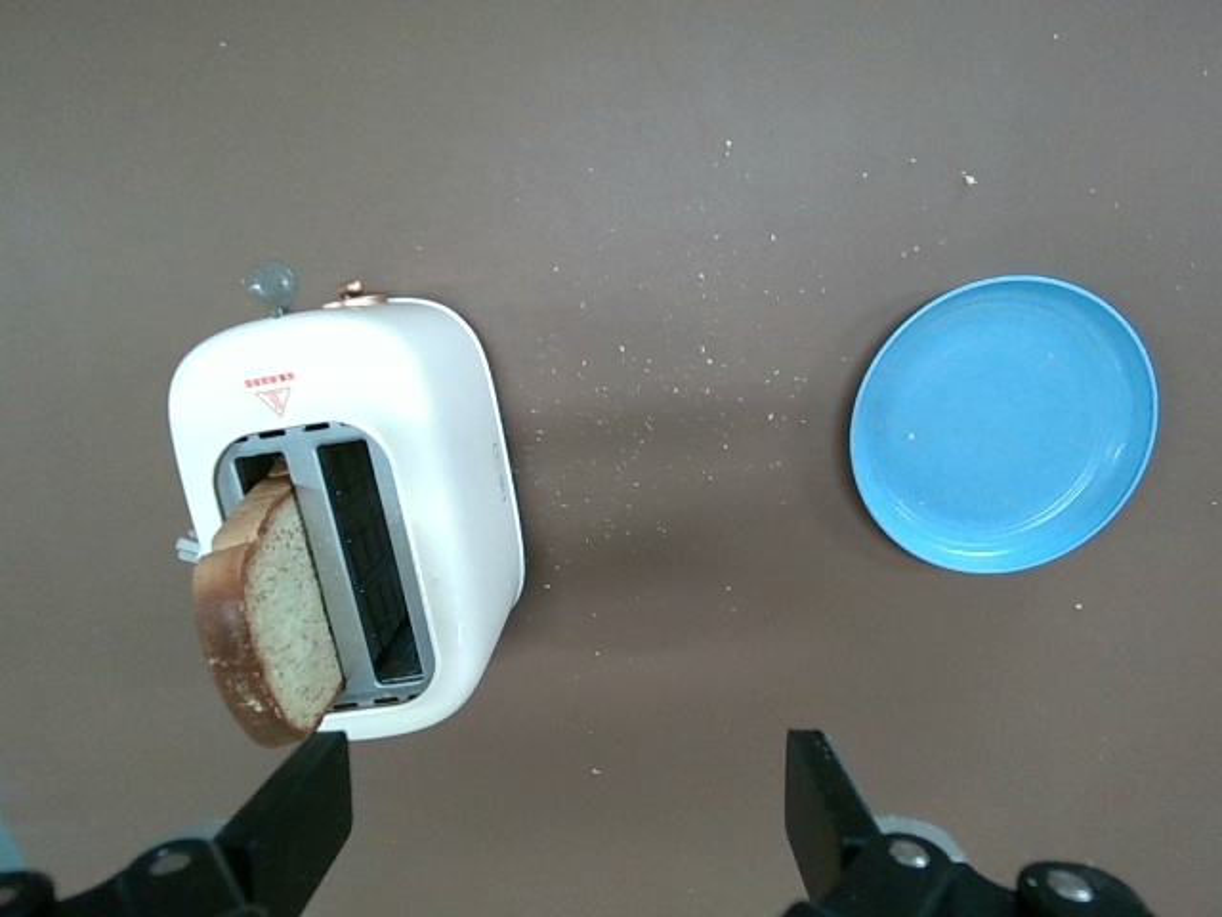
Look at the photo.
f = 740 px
Across the image, toward the blue plate at (1007, 409), which way does the toaster need to go? Left or right?

right

Which horizontal direction does the bread take toward the blue plate at (1007, 409) in this image, right or left?

right

Thinking about the blue plate at (1007, 409), would the toaster need to go farther away from the camera or closer to the camera to end up in the same spot?

farther

Against the blue plate at (1007, 409), is the bread farther from or nearer to the camera? Reply farther or closer.

closer

To head to the blue plate at (1007, 409), should the bread move down or up in the image?

up

Vertical direction only, in the image: which way is the bread from the toaster, up or down?

down

From this view, does the blue plate at (1007, 409) appear narrower than 40 centimeters? (Y/N)

Y

